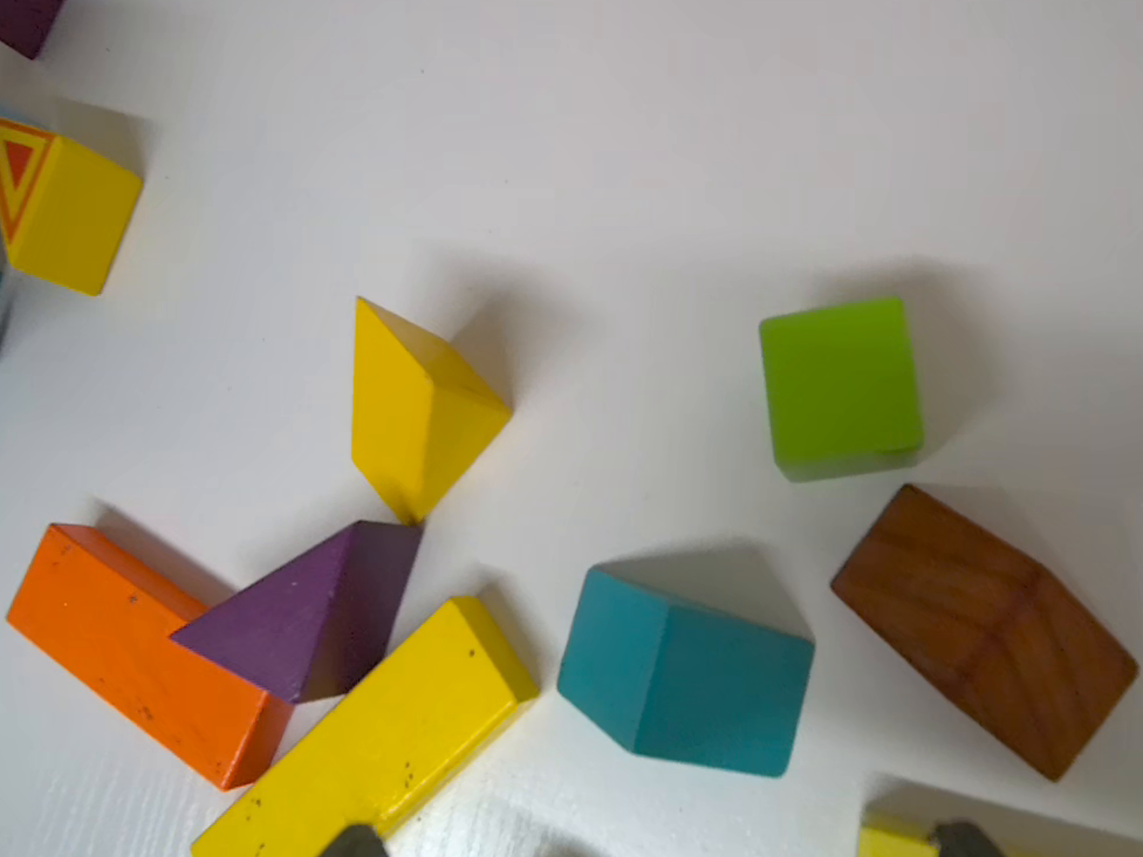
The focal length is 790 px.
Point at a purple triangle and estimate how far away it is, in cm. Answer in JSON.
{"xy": [298, 633], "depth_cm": 18.3}
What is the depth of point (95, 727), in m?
0.22
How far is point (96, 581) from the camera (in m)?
0.22
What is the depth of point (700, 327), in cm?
20.3
